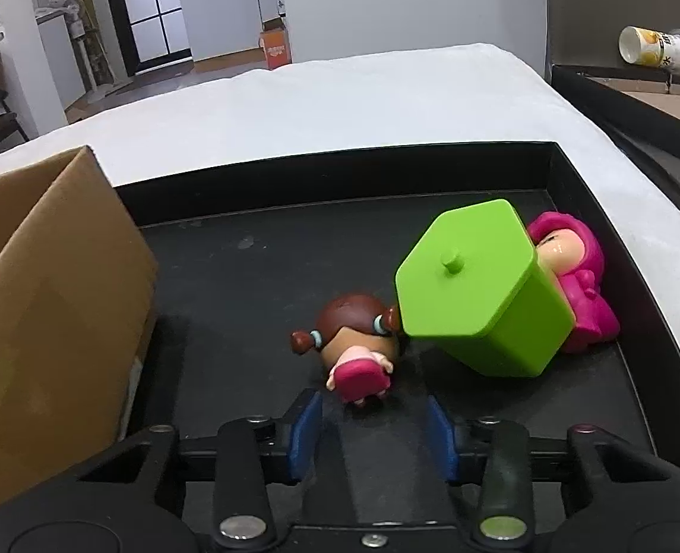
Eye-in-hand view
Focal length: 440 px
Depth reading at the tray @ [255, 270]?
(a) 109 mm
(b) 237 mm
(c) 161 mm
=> (b)
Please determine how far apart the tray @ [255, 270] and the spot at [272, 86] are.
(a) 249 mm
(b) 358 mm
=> (b)
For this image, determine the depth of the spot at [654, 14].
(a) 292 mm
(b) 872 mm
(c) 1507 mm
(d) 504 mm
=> (d)
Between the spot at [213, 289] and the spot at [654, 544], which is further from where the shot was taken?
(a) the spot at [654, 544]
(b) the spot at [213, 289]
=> (b)
